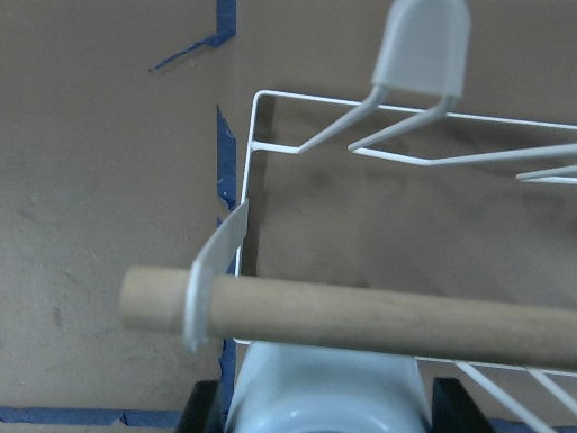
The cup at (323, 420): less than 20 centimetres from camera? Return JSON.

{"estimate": true}

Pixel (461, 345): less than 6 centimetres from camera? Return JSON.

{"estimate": false}

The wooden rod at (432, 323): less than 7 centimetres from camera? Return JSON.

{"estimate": false}

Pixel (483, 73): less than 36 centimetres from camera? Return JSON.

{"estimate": true}

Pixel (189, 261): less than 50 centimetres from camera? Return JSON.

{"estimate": true}

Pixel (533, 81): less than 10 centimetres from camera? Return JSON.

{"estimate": false}

